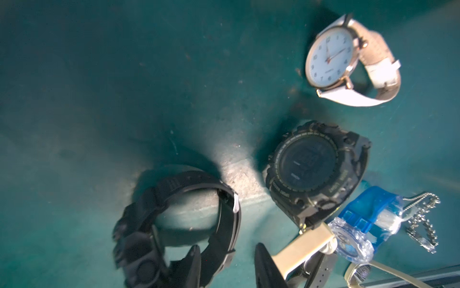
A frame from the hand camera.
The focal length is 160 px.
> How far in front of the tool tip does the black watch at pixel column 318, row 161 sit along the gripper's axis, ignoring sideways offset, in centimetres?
2.0
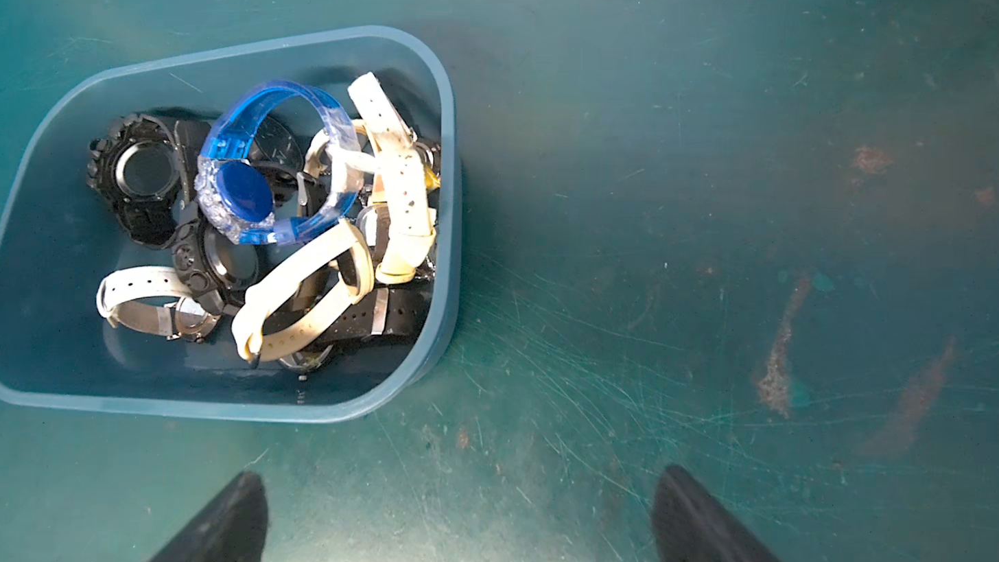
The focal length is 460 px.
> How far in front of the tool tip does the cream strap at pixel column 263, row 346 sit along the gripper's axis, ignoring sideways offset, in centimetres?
11.5
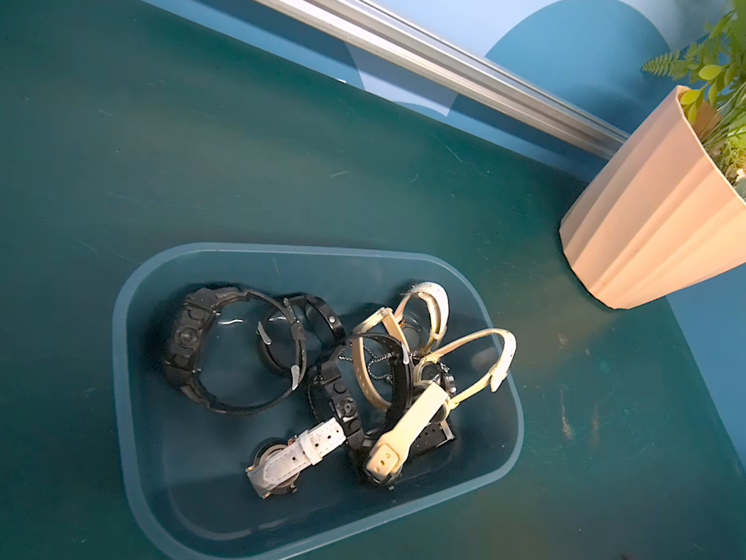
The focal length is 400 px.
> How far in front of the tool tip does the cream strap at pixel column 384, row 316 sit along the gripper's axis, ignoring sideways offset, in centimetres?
20.8
